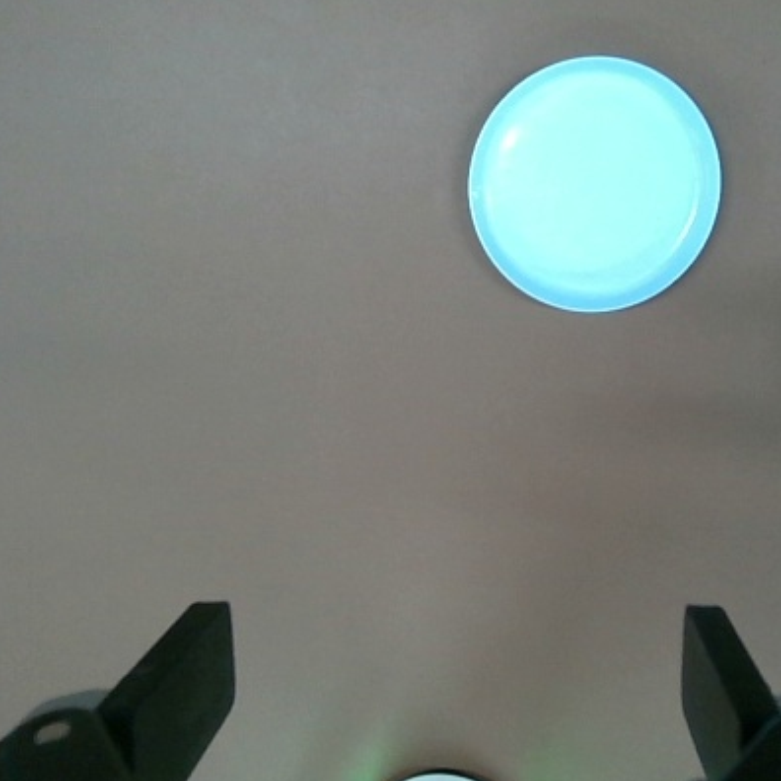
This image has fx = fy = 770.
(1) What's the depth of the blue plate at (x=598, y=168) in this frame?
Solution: Depth: 57.4 cm.
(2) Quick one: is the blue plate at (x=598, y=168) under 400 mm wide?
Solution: yes
